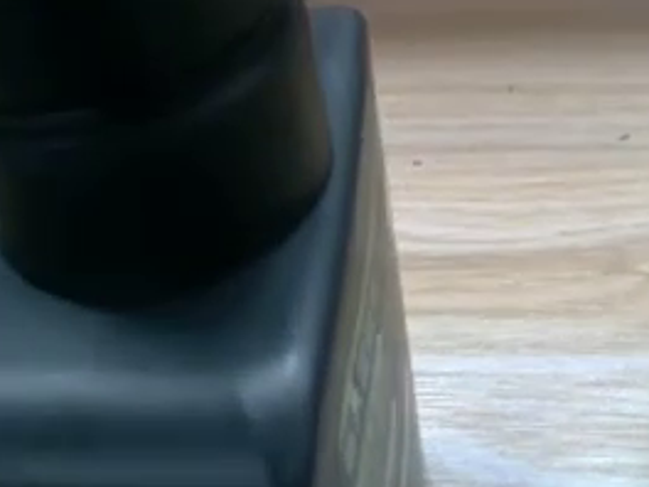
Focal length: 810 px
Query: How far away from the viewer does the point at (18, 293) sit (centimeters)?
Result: 6.5
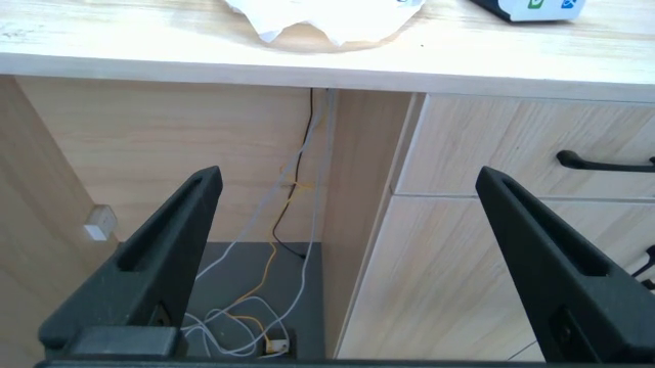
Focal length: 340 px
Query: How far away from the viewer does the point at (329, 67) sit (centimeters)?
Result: 28.1
